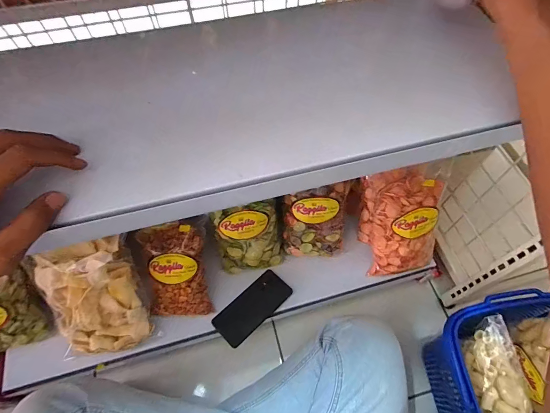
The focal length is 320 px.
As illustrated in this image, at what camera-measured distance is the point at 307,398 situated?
568 mm

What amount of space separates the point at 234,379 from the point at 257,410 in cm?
11.3

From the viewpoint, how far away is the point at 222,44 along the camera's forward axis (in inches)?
24.52

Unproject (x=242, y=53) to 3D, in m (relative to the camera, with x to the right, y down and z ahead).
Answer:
(-0.060, -0.293, 0.635)

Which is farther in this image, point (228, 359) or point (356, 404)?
point (228, 359)

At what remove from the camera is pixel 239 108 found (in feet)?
2.307

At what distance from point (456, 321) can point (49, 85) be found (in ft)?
2.715

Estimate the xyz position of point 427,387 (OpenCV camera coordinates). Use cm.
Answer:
(33.0, 39.0, 67.0)

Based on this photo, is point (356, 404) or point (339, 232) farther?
point (339, 232)

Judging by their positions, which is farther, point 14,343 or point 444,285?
point 444,285

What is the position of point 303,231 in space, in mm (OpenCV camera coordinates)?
(60, 52, 656)

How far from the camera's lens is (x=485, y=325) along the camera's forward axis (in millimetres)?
524

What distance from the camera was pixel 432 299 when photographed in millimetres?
782

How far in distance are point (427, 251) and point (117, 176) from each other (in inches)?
27.56

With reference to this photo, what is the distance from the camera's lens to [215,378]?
26.59 inches

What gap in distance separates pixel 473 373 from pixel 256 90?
662 mm

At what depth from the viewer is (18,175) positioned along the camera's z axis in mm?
270

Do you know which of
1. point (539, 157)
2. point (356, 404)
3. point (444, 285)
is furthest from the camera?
point (444, 285)

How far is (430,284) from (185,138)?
693mm

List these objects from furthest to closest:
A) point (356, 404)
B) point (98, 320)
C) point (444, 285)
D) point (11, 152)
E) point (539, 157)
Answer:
point (444, 285) > point (98, 320) > point (356, 404) > point (539, 157) > point (11, 152)

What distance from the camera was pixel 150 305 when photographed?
626 millimetres

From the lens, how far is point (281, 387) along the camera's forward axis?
0.589m

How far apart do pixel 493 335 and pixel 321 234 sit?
33.9cm
